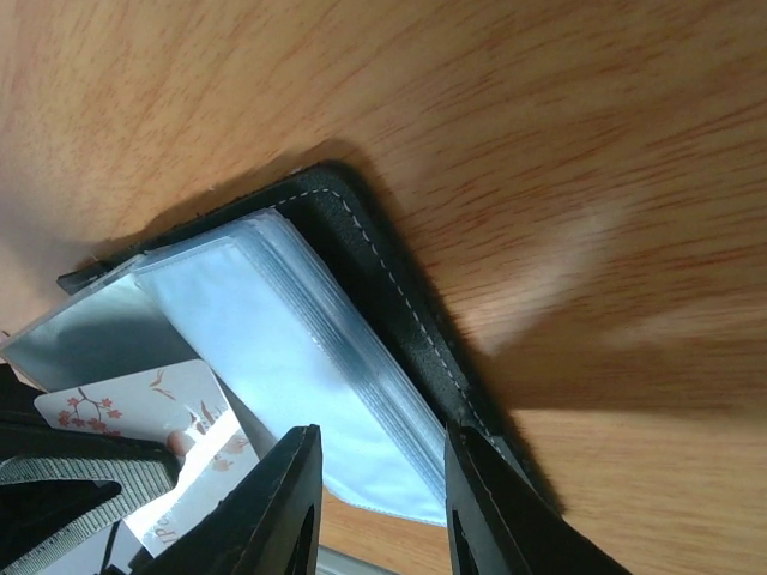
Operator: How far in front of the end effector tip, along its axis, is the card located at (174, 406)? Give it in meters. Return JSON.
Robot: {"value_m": 0.040}
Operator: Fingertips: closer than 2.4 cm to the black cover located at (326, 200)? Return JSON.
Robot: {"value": false}
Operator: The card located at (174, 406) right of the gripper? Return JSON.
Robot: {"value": false}
